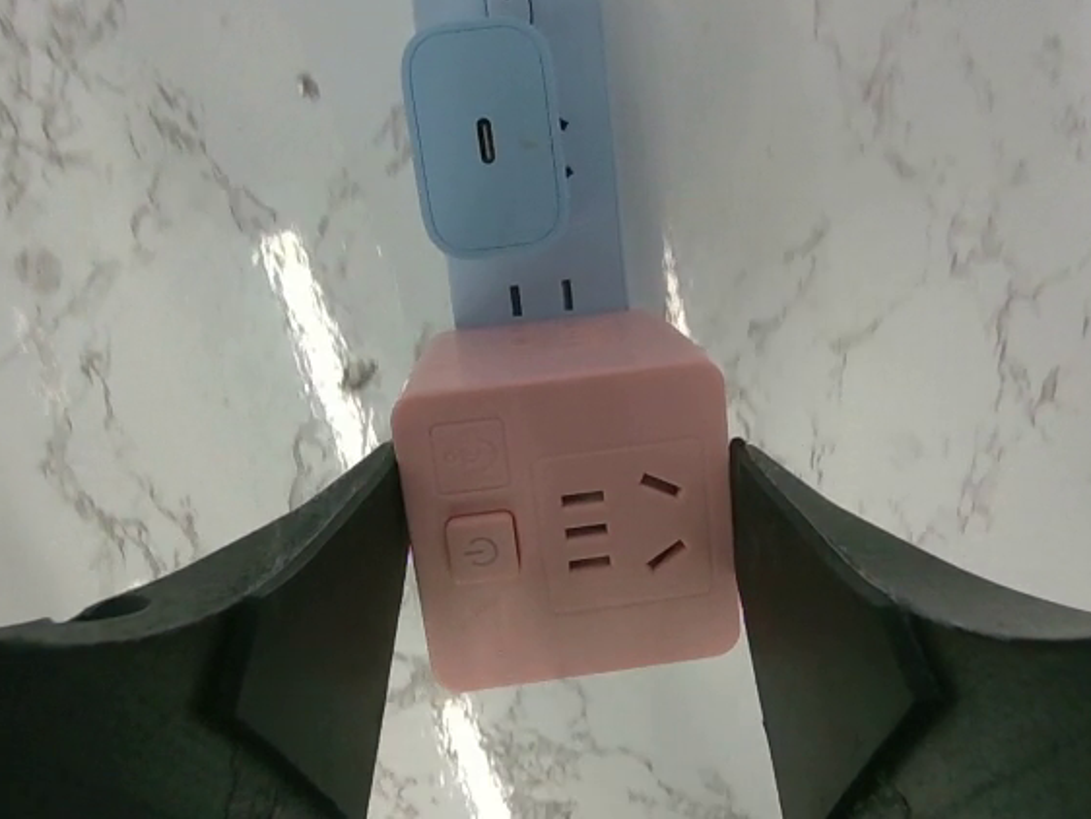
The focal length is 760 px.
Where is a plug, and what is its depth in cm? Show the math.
Location: (560, 445)
Edge pixels: (409, 518), (727, 475)
Size in the image = sqrt((727 - 409)**2 + (518 - 475)**2) = 321 px
Actual size ~ 5.7 cm
Distance from the camera = focal length * actual size / size in the image = 760 * 5.7 / 321 = 13.5 cm
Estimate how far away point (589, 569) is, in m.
0.138
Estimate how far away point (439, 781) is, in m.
0.276
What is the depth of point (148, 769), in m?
0.060
